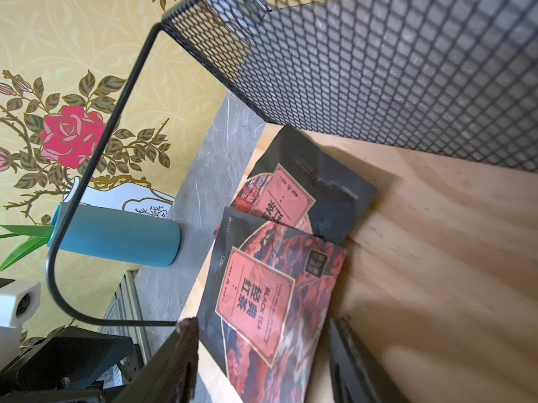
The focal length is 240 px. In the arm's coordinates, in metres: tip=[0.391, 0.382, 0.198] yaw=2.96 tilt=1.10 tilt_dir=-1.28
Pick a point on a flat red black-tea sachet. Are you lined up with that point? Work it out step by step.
Flat red black-tea sachet: at (265, 297)
Where the gripper would land if lowered straight down: (284, 330)
Error right in the picture ≈ -0.010 m
Error up in the picture ≈ 0.012 m
Picture right, in the arm's axes = (cos(yaw), sin(yaw)) = (cos(2.96), sin(2.96)) = (-0.984, 0.181)
Picture up, in the arm's axes = (-sin(yaw), cos(yaw)) = (-0.181, -0.984)
Move = error right × picture right + error up × picture up = -0.010 × (-0.984, 0.181) + 0.012 × (-0.181, -0.984) = (0.008, -0.014) m
Target = tip + move = (0.391, 0.382) + (0.008, -0.014) = (0.399, 0.368) m
Distance to move = √(0.008² + (-0.014)²) = 0.016 m
Lined up (within 0.02 m)? 0.016 < 0.02, so yes
